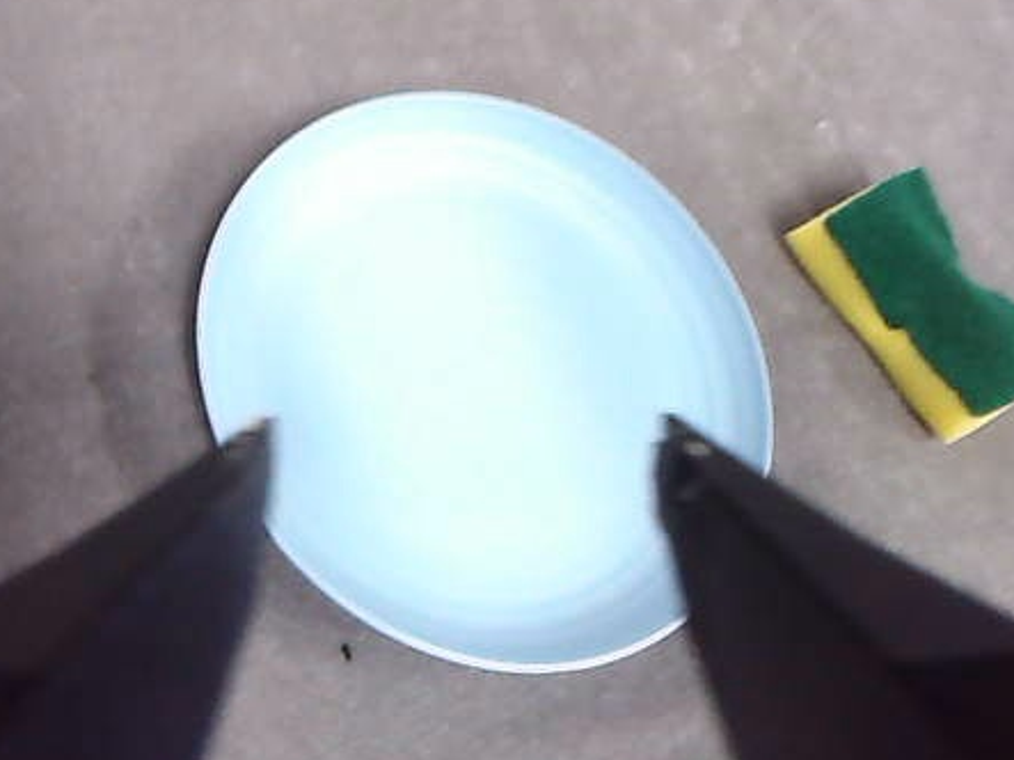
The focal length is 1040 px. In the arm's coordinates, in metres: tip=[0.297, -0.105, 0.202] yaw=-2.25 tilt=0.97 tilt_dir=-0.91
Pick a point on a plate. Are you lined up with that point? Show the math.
Plate: pixel (484, 374)
Where the gripper would land if lowered straight down: (238, 703)
Gap right in the picture ≈ 0.069 m
Gap up in the picture ≈ 0.106 m
Picture right, in the arm's axes = (cos(yaw), sin(yaw)) = (cos(-2.25), sin(-2.25)) = (-0.628, -0.778)
Picture up, in the arm's axes = (-sin(yaw), cos(yaw)) = (0.778, -0.628)
Move = gap right × picture right + gap up × picture up = 0.069 × (-0.628, -0.778) + 0.106 × (0.778, -0.628) = (0.039, -0.120) m
Target = tip + move = (0.297, -0.105) + (0.039, -0.120) = (0.336, -0.225) m
Distance to move = √(0.039² + (-0.120)²) = 0.126 m
Lined up (within 0.02 m)? 0.126 ≥ 0.02, so no
